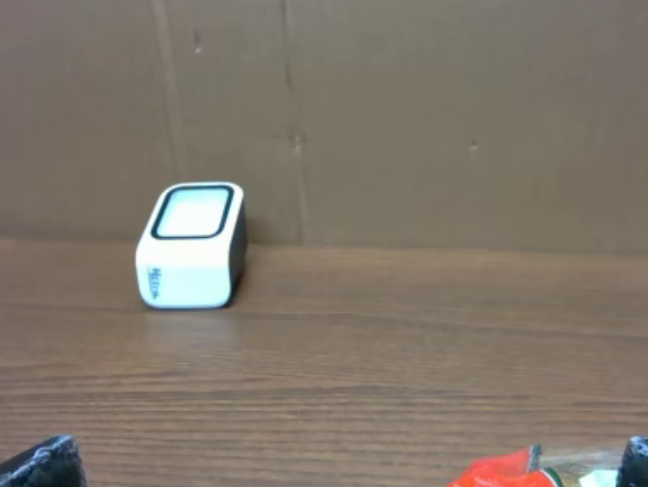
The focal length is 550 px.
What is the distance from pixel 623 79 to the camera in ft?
1.713

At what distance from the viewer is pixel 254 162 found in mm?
643

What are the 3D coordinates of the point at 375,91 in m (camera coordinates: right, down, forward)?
(0.054, -0.158, 0.580)

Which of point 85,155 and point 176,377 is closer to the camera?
point 176,377

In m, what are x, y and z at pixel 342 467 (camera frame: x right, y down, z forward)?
(0.012, 0.139, 0.337)

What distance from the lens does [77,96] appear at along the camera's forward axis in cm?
66.1

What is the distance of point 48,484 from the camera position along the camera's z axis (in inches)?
3.34

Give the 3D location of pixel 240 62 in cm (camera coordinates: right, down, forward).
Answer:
(-8.8, -19.3, 60.1)

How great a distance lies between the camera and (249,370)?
1.433ft

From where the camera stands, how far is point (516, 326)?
1.543 feet

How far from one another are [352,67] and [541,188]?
0.236 m

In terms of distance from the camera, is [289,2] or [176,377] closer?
[176,377]

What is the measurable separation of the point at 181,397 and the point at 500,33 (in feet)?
1.437

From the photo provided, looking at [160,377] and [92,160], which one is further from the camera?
[92,160]

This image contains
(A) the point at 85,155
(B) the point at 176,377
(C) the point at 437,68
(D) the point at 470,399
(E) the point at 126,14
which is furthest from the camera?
(A) the point at 85,155

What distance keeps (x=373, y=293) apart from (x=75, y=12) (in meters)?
0.447

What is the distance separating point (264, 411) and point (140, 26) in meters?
0.444

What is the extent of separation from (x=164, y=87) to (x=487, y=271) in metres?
0.409

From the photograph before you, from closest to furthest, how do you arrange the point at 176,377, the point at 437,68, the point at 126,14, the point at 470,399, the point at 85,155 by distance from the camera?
the point at 470,399
the point at 176,377
the point at 437,68
the point at 126,14
the point at 85,155

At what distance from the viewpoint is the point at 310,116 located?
1.992 feet

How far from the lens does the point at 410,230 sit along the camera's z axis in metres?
0.631

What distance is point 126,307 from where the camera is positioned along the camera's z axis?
54.7 cm

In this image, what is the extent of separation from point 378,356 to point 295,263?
0.201 metres
